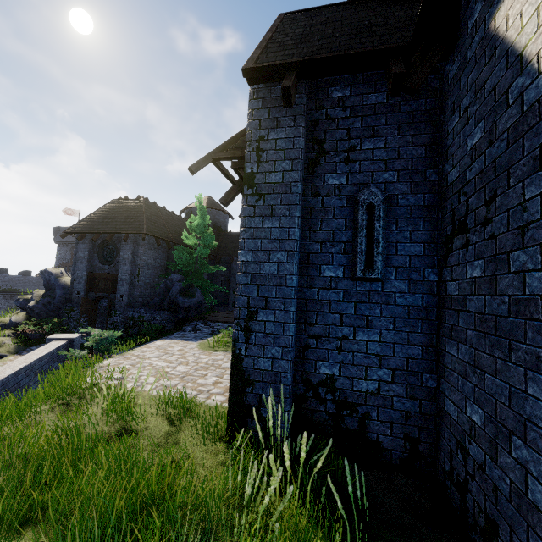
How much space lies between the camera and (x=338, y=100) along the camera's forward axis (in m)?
4.50

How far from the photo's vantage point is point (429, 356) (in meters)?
3.87

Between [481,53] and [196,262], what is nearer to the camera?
[481,53]

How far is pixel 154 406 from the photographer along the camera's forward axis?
5426 mm

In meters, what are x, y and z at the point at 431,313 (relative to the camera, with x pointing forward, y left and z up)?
(3.91, -2.32, -0.62)

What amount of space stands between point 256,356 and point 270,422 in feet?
3.77

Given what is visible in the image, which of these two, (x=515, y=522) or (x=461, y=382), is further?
(x=461, y=382)

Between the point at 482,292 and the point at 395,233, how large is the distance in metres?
1.60

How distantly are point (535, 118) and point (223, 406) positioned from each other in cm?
601

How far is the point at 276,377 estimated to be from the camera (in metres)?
4.14

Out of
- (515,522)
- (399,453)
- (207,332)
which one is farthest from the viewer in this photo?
(207,332)

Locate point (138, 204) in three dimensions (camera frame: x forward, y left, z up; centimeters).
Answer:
(2108, 1031, 517)

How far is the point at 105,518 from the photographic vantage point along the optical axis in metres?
2.35

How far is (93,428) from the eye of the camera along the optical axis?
440cm

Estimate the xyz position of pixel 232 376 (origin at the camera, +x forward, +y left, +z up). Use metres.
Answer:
(4.30, 0.61, -1.67)

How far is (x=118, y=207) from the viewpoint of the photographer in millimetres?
21250

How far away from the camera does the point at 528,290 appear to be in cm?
210

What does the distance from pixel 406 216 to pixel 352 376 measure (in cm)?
255

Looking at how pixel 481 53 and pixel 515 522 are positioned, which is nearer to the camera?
pixel 515 522

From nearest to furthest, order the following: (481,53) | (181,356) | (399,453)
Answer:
1. (481,53)
2. (399,453)
3. (181,356)

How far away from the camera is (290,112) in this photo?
14.6 feet

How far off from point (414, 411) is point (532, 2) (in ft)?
14.7

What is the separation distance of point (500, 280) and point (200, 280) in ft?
61.4
